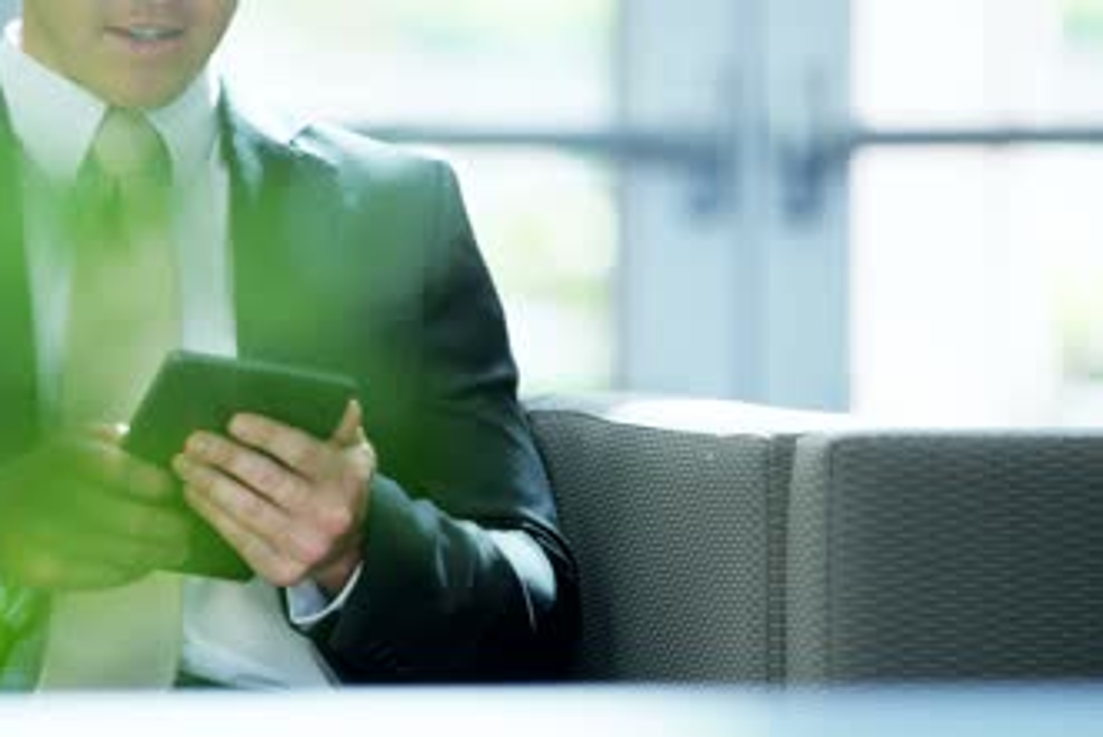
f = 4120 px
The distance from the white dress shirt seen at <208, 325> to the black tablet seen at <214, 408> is 0.9 feet.
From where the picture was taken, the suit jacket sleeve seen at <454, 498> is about 9.4 feet away.
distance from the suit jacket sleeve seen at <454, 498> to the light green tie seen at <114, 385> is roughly 1.0 feet
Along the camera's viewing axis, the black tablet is 8.4 feet out.
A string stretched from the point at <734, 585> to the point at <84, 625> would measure 1.4 feet.
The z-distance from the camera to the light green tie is 8.8 feet.
